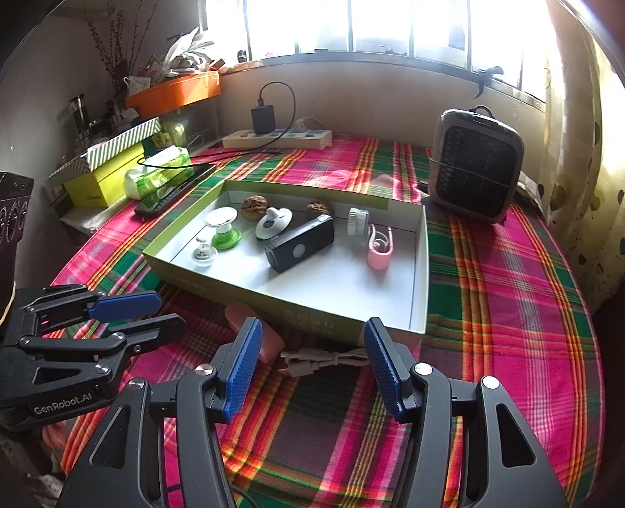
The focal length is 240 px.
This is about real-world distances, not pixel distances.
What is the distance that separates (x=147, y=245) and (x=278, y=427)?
0.870ft

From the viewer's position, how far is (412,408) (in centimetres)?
6.1

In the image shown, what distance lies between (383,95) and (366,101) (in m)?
0.045

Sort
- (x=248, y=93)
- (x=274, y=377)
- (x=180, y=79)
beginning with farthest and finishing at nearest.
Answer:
(x=248, y=93) > (x=180, y=79) > (x=274, y=377)

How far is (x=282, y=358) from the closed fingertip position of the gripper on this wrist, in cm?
4.5

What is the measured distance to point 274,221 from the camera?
0.757 feet

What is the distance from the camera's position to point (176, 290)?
203mm

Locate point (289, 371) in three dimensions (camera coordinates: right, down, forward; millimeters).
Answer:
(-14, 70, 143)

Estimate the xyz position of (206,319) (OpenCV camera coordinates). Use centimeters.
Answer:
(-8.6, 4.7, 18.1)

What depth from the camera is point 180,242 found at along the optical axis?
0.234 m

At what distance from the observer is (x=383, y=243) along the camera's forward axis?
211mm

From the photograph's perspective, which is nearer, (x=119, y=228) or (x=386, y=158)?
(x=119, y=228)

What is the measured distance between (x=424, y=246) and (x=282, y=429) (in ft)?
0.562

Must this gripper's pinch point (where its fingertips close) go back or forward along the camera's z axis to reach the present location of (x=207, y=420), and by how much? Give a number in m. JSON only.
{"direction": "back", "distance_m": 0.076}

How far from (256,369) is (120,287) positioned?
0.627ft

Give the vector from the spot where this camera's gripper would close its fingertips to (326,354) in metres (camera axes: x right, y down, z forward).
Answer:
(0.009, 0.024, 0.019)

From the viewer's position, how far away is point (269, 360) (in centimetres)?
14.4

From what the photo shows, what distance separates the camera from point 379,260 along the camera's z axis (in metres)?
0.200

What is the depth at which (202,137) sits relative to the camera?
0.559 meters

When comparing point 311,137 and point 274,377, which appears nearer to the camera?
point 274,377

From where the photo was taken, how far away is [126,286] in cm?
20.8

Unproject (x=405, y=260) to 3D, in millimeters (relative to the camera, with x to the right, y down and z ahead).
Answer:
(88, -1, 212)

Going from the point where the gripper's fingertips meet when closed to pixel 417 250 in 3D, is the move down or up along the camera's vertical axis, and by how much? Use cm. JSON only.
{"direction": "up", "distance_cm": 4.7}

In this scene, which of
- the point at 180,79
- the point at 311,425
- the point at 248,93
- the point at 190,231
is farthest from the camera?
the point at 248,93

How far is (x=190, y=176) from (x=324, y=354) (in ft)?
1.422

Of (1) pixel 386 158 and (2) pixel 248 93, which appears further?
(2) pixel 248 93

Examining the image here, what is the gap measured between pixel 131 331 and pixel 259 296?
8.4 centimetres
